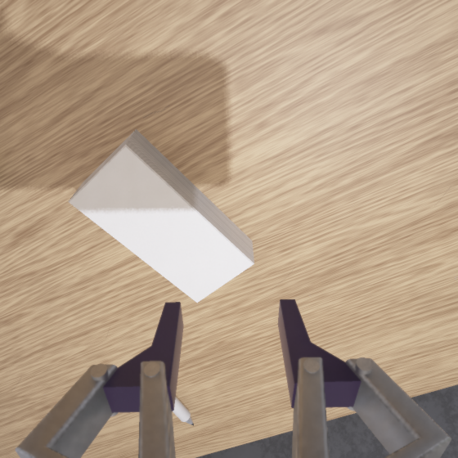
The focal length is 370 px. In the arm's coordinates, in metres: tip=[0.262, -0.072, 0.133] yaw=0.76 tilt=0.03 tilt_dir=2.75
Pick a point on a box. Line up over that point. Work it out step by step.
Box: pixel (163, 218)
Where the gripper would land: (229, 164)
Gap right in the picture ~ -0.043 m
Gap up in the picture ~ -0.024 m
Picture right, in the arm's axes = (cos(yaw), sin(yaw)) = (cos(0.76), sin(0.76)) = (0.725, 0.689)
Picture up, in the arm's axes = (-sin(yaw), cos(yaw)) = (-0.689, 0.725)
Move = gap right * picture right + gap up * picture up = -0.043 * (0.725, 0.689) + (-0.024) * (-0.689, 0.725) = (-0.015, -0.047) m
Goal = tip + move = (0.262, -0.072) + (-0.015, -0.047) = (0.247, -0.119) m
Distance to move = sqrt((-0.015)**2 + (-0.047)**2) = 0.049 m
Lined up before the move (within 0.02 m)? 0.049 >= 0.02, so no
